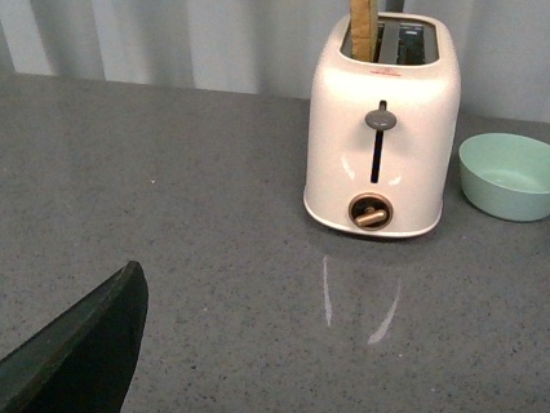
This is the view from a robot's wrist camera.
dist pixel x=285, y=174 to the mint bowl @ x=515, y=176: 26.5 cm.
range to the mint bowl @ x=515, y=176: 57.9 cm.
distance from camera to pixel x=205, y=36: 73.3 cm.
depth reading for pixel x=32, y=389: 6.9 cm.
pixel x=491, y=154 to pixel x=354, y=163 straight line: 24.0 cm.
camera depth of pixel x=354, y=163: 43.2 cm.
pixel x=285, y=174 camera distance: 58.7 cm.
